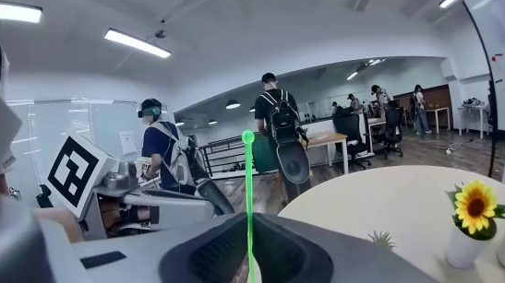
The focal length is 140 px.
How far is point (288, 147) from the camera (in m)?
1.422
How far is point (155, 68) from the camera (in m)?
2.857
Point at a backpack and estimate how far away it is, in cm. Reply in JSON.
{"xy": [285, 127], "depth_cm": 142.8}
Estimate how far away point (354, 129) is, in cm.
220.9
